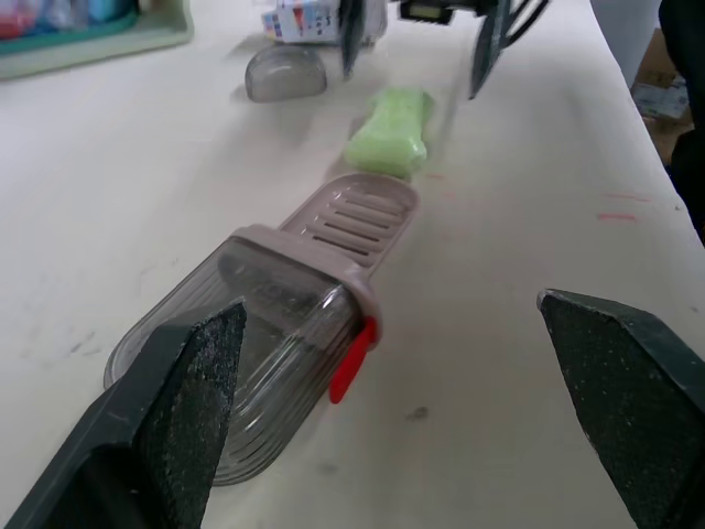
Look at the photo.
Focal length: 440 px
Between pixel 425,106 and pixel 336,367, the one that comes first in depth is pixel 336,367.
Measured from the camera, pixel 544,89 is 33 cm away.
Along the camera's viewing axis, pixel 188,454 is 7 cm out.
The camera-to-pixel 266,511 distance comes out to 14 cm.
